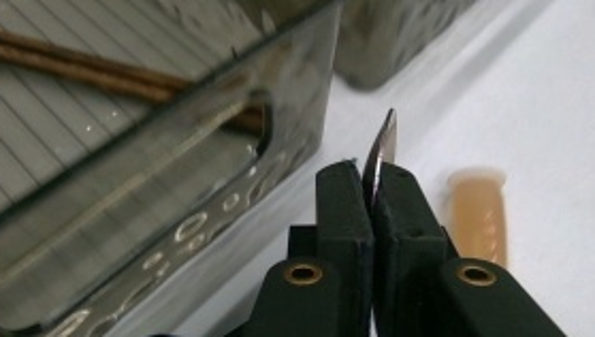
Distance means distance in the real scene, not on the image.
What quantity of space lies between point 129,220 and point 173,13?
104mm

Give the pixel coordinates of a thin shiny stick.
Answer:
(384, 143)

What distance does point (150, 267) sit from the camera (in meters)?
0.140

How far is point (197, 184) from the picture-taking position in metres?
0.176

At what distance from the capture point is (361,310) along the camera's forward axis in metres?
0.079

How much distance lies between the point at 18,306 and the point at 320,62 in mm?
122

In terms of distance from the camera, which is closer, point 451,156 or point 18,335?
point 18,335

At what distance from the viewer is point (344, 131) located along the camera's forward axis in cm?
19.3

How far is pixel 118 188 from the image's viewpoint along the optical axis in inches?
4.04

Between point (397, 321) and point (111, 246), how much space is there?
0.380ft

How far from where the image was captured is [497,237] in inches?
6.15

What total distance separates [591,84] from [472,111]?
0.066 meters

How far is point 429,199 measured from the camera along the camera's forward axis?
178 millimetres

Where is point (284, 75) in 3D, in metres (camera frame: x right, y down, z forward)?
(-0.003, -0.025, 0.128)

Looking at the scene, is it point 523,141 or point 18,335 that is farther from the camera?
point 523,141

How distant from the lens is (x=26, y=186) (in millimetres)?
172

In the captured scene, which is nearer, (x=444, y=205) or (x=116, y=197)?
(x=116, y=197)

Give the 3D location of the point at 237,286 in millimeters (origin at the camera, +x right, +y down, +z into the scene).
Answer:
(-20, 40, 157)
